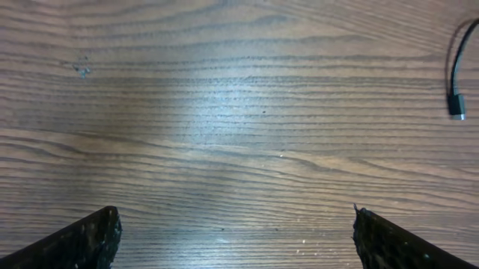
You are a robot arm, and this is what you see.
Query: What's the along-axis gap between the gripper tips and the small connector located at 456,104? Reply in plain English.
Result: In the pointing direction, the distance still to close between the jaws and the small connector located at 456,104 is 181 millimeters.
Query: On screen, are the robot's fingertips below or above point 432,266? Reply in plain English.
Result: The robot's fingertips appear above point 432,266 in the photo.
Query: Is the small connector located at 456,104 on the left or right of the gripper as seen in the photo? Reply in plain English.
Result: The lateral correction needed for the small connector located at 456,104 is to the right.
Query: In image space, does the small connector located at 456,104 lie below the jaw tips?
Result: No.
